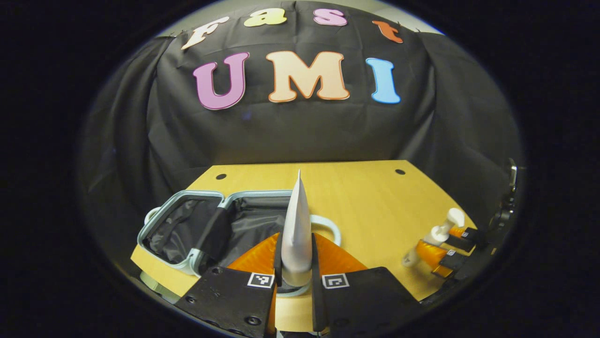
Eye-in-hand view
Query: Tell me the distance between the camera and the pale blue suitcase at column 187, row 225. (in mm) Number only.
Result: 301
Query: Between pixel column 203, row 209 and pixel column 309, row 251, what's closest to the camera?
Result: pixel column 309, row 251
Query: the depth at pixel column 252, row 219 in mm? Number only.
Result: 370
